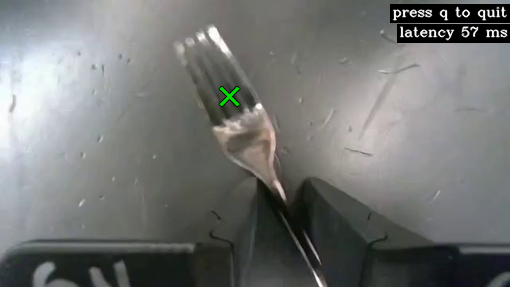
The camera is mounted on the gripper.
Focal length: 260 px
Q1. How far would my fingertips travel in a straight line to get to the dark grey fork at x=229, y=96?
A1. Approximately 44 millimetres

